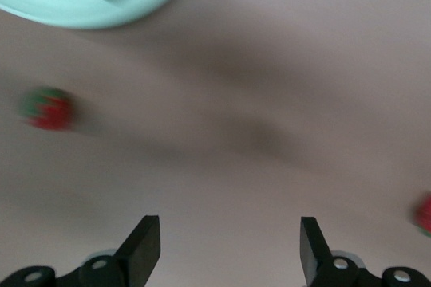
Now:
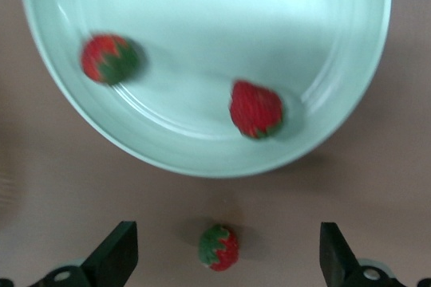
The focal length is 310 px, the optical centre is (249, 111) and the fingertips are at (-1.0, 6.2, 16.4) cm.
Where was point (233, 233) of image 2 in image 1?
[69, 100]
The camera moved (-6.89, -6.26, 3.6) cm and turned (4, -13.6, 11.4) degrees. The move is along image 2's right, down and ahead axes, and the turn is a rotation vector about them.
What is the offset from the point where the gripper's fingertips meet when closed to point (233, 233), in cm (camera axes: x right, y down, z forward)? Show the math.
Match in image 1: (69, 100)
Lens distortion: small
With the camera's turn undone = (69, 100) rotated by (-4, 13.6, -11.4) degrees = (159, 147)
Shift in y = 147 - 233 = -86 px
Pixels from centre = 147 - 111 = 36 px
Depth = (focal length · move down - pixels from centre · move ahead) / shift = (310 · (-6.26) - 36 · 3.6) / (-86) = (-1940.6 - 129.6) / (-86) = -2070.2 / (-86) = 24.1 cm
Right of the camera = (x - centre x) · depth / focal length = (233 - 249) · 24.1 / 310 = -1.2 cm
Down from the camera = (y - centre y) · depth / focal length = (233 - 111) · 24.1 / 310 = 9.5 cm
From the fingertips = (right, down, depth) - fingertips = (-1.2, 9.5, 24.1) - (-1.0, 6.2, 16.4) = (-0.2, 3.3, 7.7) cm
Between the fingers? no
